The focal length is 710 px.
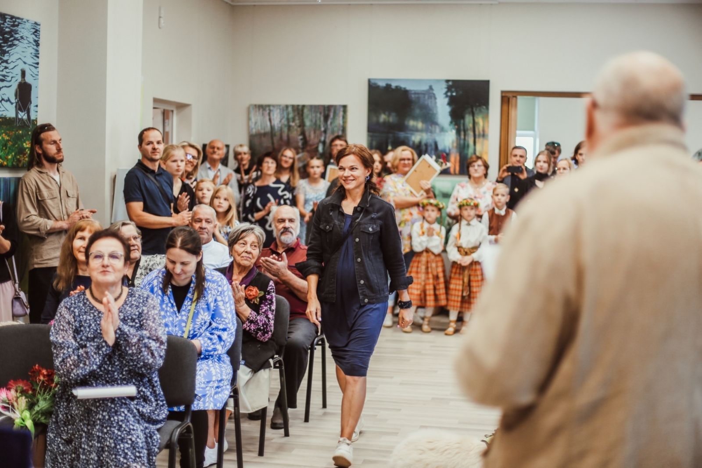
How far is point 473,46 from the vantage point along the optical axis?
9.70 metres

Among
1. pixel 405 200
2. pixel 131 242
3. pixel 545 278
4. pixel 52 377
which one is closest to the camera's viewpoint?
pixel 545 278

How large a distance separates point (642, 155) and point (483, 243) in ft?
20.4

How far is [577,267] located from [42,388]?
2.38m

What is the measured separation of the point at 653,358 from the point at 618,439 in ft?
0.50

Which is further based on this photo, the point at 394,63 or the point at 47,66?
the point at 394,63

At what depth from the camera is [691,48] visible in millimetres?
9430

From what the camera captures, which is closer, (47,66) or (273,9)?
(47,66)

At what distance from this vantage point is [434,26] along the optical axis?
384 inches

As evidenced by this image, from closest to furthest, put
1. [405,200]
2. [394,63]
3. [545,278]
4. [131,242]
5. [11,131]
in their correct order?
1. [545,278]
2. [131,242]
3. [11,131]
4. [405,200]
5. [394,63]

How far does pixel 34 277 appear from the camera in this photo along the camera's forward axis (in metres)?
4.89

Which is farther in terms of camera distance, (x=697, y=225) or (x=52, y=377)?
(x=52, y=377)

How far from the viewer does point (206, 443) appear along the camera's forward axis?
3.37m

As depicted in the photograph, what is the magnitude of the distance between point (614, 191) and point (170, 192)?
4.59m

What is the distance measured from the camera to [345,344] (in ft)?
12.3

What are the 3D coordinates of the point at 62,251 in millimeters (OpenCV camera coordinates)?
(-1561, 95, 3846)

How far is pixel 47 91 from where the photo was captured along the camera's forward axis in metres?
5.46

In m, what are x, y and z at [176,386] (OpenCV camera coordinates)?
(-0.71, 0.62, 2.89)

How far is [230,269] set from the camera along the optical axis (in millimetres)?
4242

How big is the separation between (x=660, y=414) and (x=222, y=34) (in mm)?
9243

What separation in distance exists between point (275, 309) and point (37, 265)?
1.91 meters

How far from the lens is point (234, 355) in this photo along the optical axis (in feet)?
11.4

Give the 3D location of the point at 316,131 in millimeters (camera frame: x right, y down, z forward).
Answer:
(-487, -1427, 9922)
